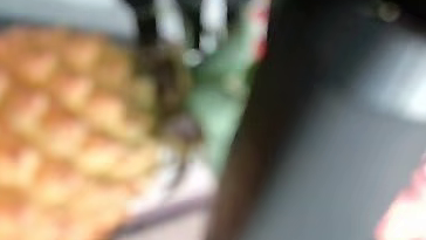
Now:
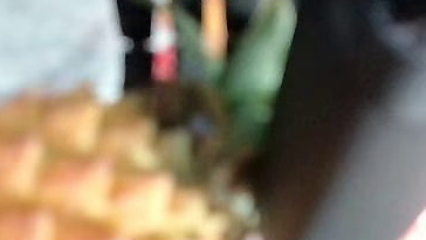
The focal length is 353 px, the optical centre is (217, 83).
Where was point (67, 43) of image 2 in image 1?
out of view
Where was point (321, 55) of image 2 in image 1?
on the gripper
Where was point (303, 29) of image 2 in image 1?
on the gripper
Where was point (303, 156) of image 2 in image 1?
on the gripper
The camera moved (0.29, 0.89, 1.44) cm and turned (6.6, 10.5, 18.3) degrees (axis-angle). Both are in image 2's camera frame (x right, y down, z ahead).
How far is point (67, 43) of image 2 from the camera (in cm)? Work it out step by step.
In image 1: out of view, so can't triangulate
Depth: about 65.5 cm
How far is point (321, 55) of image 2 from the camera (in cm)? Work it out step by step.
In image 1: it moves with the camera, so can't triangulate
Depth: about 6.2 cm
